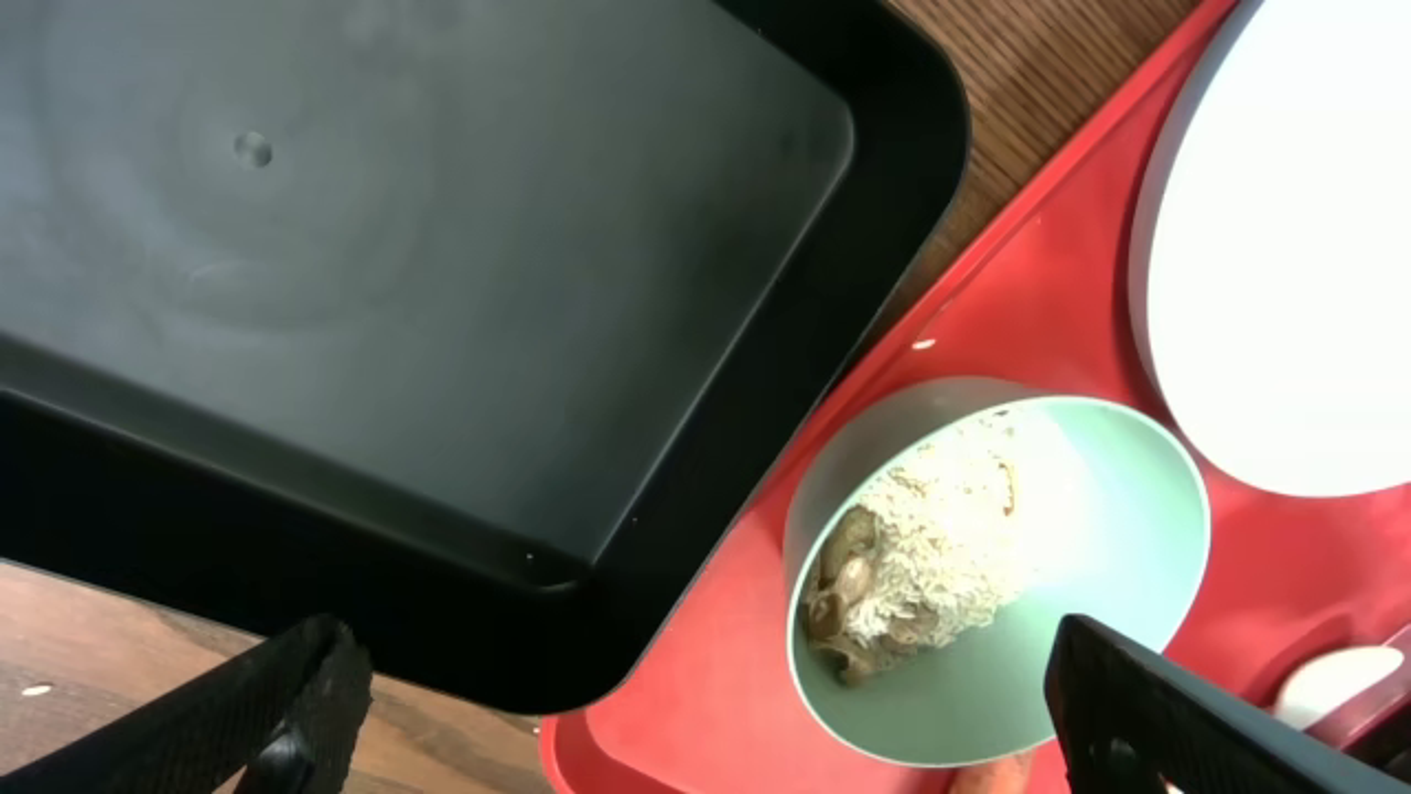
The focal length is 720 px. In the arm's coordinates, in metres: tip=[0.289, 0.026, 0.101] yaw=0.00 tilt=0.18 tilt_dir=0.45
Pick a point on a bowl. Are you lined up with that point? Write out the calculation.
Bowl: at (1110, 488)
Spot straight below the gripper: (638, 375)
Error right in the picture ~ 0.137 m
Error up in the picture ~ -0.034 m
Picture right, in the arm's axes = (cos(yaw), sin(yaw)) = (cos(0.00), sin(0.00)) = (1.000, 0.000)
Picture up, in the arm's axes = (-sin(yaw), cos(yaw)) = (0.000, 1.000)
Move = error right * picture right + error up * picture up = 0.137 * (1.000, 0.000) + (-0.034) * (0.000, 1.000) = (0.137, -0.034) m
Goal = tip + move = (0.289, 0.026) + (0.137, -0.034) = (0.426, -0.008) m
Distance to move = sqrt(0.137**2 + (-0.034)**2) = 0.141 m
Lined up (within 0.02 m)? 0.141 >= 0.02, so no
